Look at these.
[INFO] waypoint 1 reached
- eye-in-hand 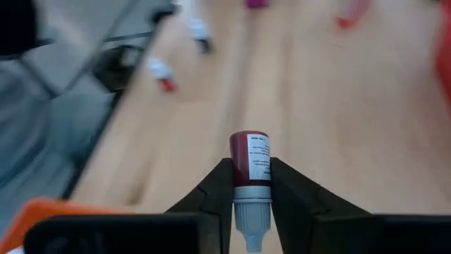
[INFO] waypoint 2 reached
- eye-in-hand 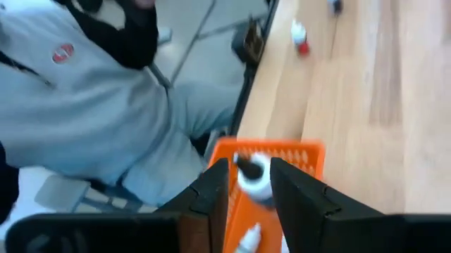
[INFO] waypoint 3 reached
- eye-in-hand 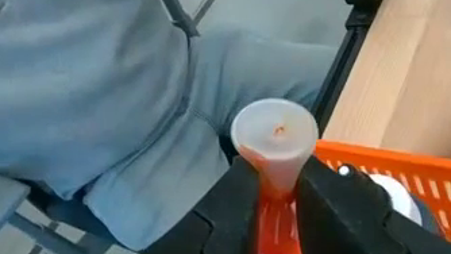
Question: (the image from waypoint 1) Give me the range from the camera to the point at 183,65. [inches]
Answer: about 13.3in

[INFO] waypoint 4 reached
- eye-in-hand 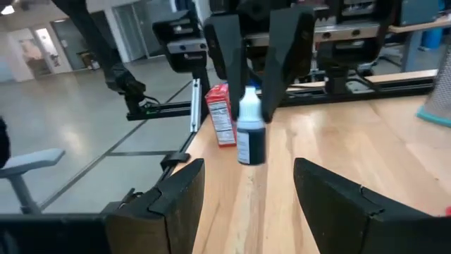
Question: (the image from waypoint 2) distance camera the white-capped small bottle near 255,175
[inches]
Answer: about 5.9in

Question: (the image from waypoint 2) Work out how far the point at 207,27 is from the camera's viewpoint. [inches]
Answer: about 99.7in

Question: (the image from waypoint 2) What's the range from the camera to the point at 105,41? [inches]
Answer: about 24.5in

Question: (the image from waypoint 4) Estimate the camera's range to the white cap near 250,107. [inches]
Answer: about 5.5in

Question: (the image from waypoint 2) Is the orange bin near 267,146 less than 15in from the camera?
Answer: yep

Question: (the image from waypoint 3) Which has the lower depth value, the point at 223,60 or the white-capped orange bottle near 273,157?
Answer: the white-capped orange bottle near 273,157

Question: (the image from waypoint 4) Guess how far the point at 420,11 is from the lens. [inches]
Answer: about 67.6in

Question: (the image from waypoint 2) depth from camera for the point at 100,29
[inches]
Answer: about 23.9in

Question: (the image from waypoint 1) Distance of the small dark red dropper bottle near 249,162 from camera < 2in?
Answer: nope

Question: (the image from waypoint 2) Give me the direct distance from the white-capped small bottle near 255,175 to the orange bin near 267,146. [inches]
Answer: about 2.8in

